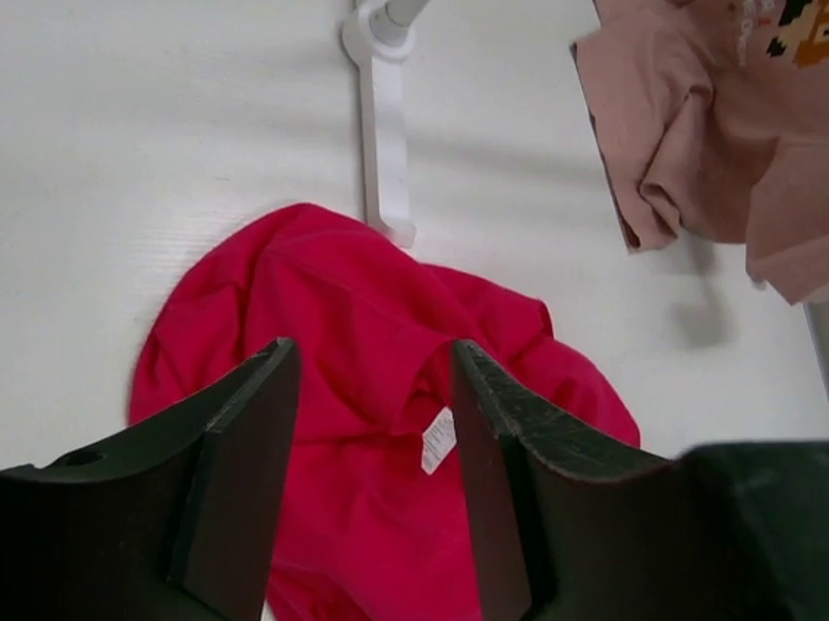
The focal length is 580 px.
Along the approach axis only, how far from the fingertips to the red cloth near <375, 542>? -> 0.4 inches
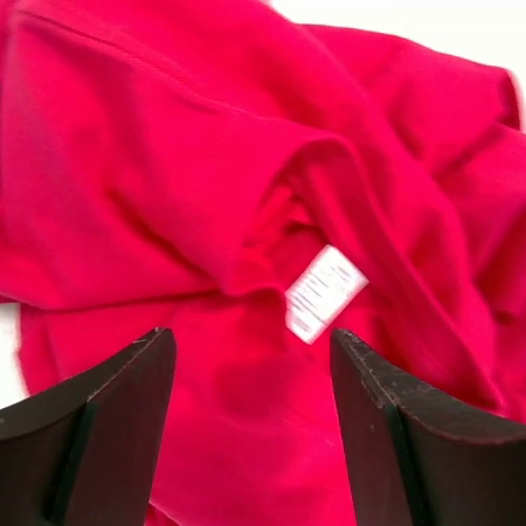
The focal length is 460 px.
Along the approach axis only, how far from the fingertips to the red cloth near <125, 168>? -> 2.5 inches
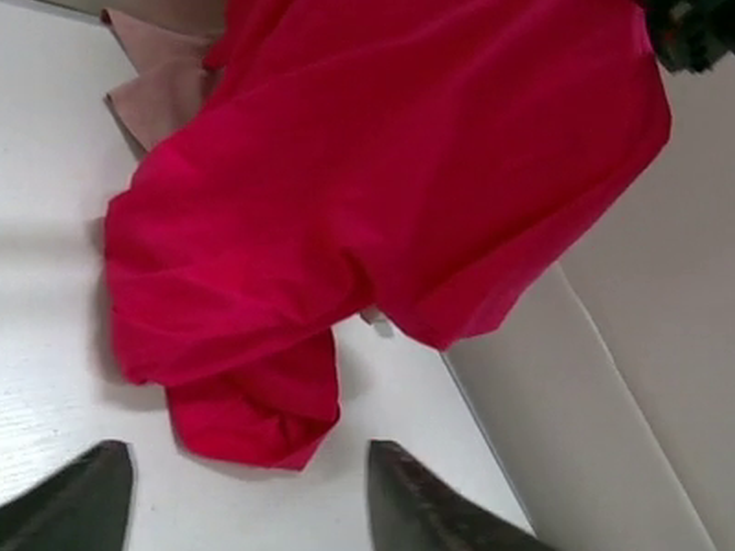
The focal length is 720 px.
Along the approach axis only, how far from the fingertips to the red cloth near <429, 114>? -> 14.5 inches
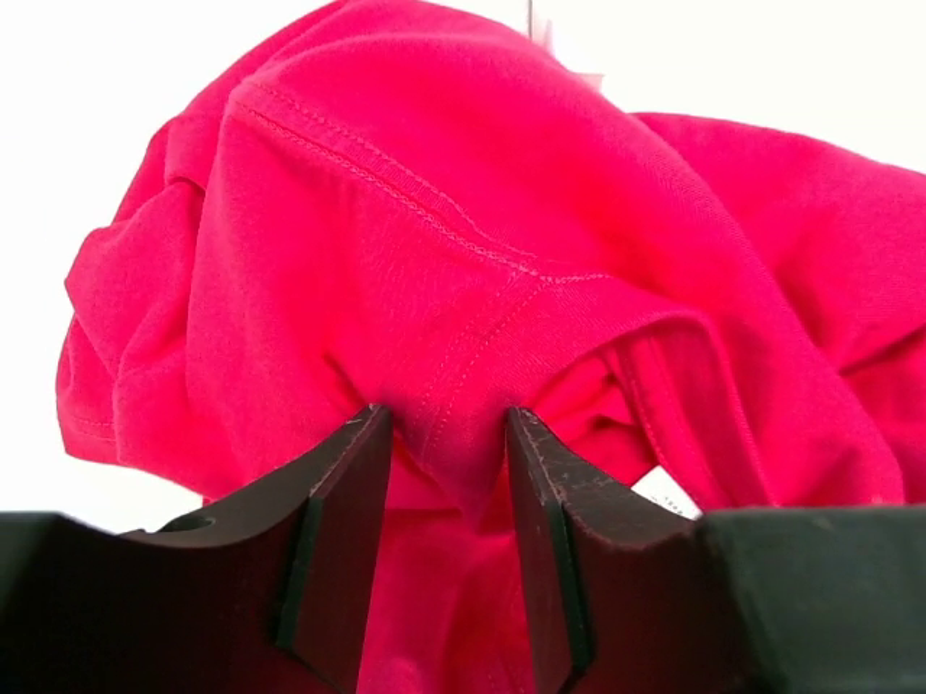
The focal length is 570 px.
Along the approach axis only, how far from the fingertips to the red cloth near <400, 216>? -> 1.0 inches
